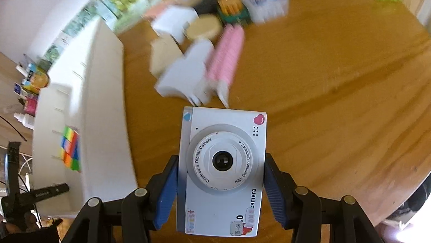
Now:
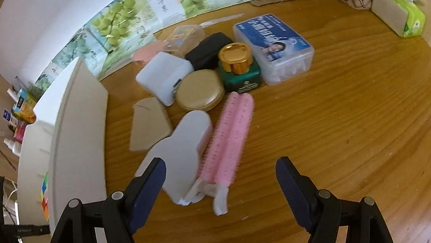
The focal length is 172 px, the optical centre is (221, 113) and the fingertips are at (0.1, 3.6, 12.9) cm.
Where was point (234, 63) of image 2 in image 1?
[229, 7]
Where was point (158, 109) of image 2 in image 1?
[172, 42]
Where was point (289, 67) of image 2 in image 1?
[270, 11]
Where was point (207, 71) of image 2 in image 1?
[209, 14]
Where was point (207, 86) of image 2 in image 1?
[209, 23]
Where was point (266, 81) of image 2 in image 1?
[254, 21]
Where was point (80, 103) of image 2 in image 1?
[103, 48]
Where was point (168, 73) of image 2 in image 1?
[178, 17]
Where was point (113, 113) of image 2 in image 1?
[130, 57]
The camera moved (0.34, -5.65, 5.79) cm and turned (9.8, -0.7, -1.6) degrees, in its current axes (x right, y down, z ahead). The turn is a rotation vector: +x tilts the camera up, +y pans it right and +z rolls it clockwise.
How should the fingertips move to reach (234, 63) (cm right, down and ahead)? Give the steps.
In image 1: (229, 7)
Lens distortion: too large to triangulate
Depth ≈ 14.6 cm
Right of the camera ≈ 1.1 cm
Down from the camera ≈ -4.4 cm
From the fingertips = (right, down, depth) - fingertips = (1.1, -4.4, 14.6) - (0.1, 3.6, 12.9) = (1.0, -8.0, 1.7) cm
Is that point where the fingertips would close? no
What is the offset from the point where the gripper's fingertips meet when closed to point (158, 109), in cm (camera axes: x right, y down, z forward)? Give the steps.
In image 1: (172, 42)
Lens distortion: too large to triangulate
Depth ≈ 17.0 cm
Right of the camera ≈ -6.5 cm
Down from the camera ≈ -0.4 cm
From the fingertips = (right, down, depth) - fingertips = (-6.5, -0.4, 17.0) - (0.1, 3.6, 12.9) = (-6.6, -4.0, 4.1) cm
Is that point where the fingertips would close? no
